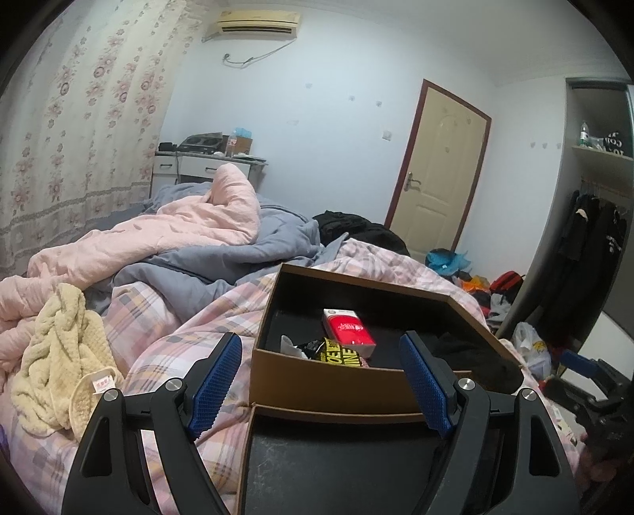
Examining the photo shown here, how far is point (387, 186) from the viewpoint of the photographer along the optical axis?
83.74 inches

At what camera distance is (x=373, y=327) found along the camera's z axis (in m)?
0.408

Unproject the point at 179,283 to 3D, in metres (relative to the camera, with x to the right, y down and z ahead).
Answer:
(-0.215, 0.024, 0.329)

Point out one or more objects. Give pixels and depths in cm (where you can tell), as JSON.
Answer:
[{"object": "pink plaid quilt", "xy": [166, 328]}, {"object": "red packet", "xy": [348, 328], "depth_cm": 33.7}, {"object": "black-and-yellow wrapper", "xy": [337, 350], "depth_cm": 24.7}, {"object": "black knitted cloth", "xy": [483, 362], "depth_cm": 19.8}, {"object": "cream knitted garment", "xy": [59, 356]}]

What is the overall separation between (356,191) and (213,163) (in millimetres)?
1255

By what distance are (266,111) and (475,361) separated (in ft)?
7.373

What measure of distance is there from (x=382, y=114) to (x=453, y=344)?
2206 millimetres

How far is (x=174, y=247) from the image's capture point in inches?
14.53

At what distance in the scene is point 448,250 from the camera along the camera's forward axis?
2208 mm

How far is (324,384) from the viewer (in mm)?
183

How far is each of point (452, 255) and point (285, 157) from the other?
1.841m

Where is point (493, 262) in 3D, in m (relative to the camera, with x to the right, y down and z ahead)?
(1.544, -0.047, 1.768)

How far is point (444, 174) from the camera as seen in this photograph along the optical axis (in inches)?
81.41

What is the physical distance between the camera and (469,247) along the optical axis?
7.050 ft

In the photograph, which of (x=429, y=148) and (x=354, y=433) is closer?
(x=354, y=433)

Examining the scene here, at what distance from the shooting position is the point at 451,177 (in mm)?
2082

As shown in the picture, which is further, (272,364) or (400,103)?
(400,103)
